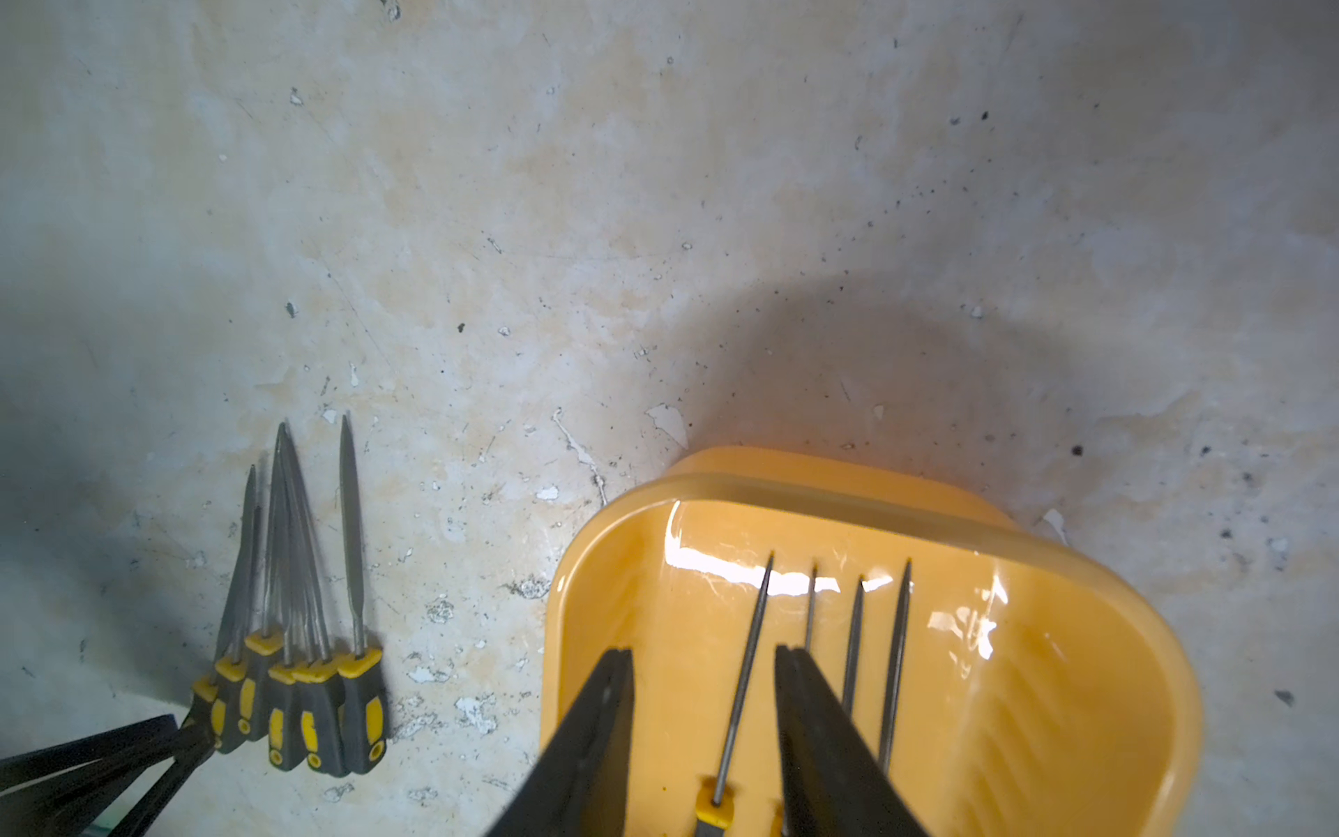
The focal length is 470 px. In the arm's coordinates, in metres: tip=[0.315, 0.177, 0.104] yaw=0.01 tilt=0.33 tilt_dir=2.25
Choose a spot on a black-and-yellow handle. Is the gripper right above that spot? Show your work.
Black-and-yellow handle: pixel (360, 669)
Going straight down, the gripper lands at: (743, 492)
Offset right in the image ≈ -0.186 m
Offset up in the image ≈ -0.098 m
Image right, in the arm's axes = (cos(yaw), sin(yaw)) = (cos(0.01), sin(0.01)) = (1.000, 0.010)
Image up, in the arm's axes = (-sin(yaw), cos(yaw)) = (-0.010, 1.000)
Move = offset right · image right + offset up · image up = -0.186 · (1.000, 0.010) + (-0.098) · (-0.010, 1.000) = (-0.185, -0.100) m
Target = tip + move = (0.315, 0.177) + (-0.185, -0.100) = (0.130, 0.077) m
Length of the move = √((-0.185)² + (-0.100)²) = 0.210 m
Lined up (within 0.02 m)? 0.210 ≥ 0.02, so no
